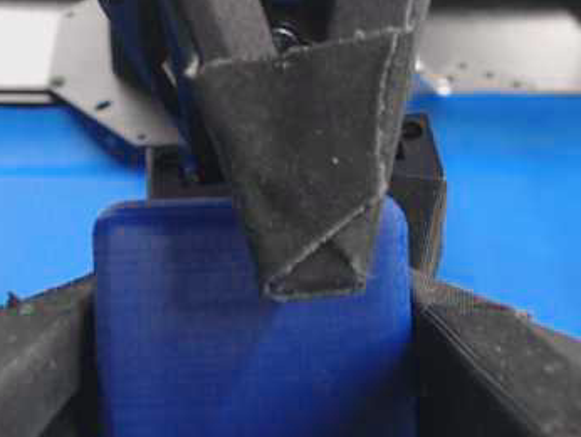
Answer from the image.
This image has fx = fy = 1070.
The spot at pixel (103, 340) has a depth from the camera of 15 centimetres.
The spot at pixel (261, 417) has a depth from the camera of 15 centimetres.
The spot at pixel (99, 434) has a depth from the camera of 15 centimetres.
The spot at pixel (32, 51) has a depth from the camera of 73 centimetres.
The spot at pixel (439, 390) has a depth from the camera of 14 centimetres.
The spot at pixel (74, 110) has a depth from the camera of 66 centimetres.
